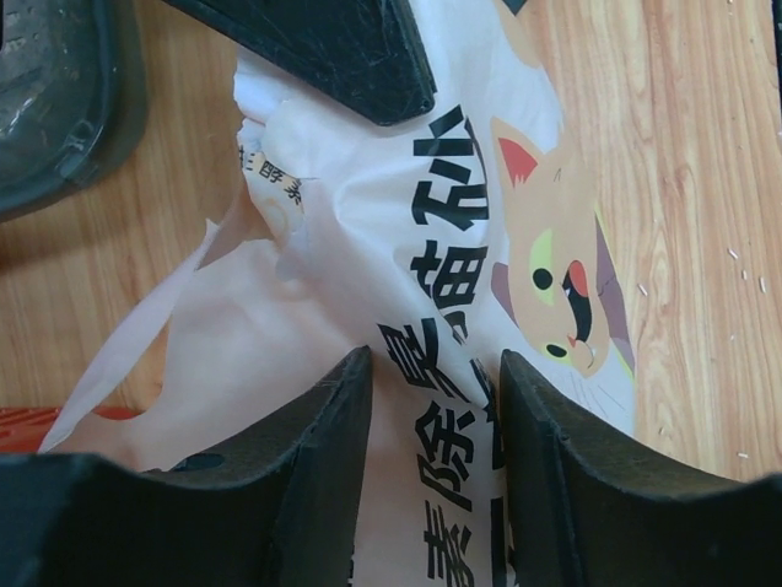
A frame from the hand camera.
Seen from the camera, the bag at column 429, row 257 lies at a depth of 12 cm.
